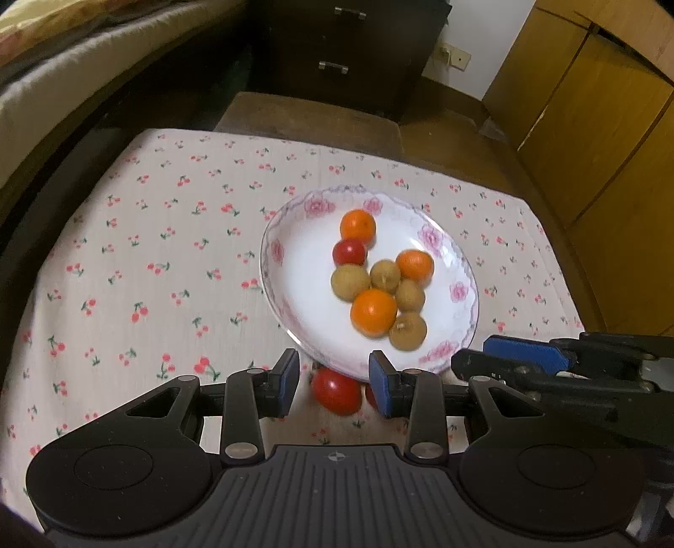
[request] How do the cloth at (148, 253) and the spot at (459, 89) compare, which is closer to the camera?
[reply] the cloth at (148, 253)
[request] What's the depth to the spot at (100, 235), in m?
[reply] 0.222m
[request] Roughly how far is the cloth at (148, 253) from the spot at (100, 235) in the actual scene, in m?
[reply] 0.057m
[request] the camera and the spot at (148, 422) more than 0.03m apart? Yes or no?
[reply] yes
[request] Give the depth of the spot at (300, 439) relative to the camera. Use m.
[reply] 0.193m
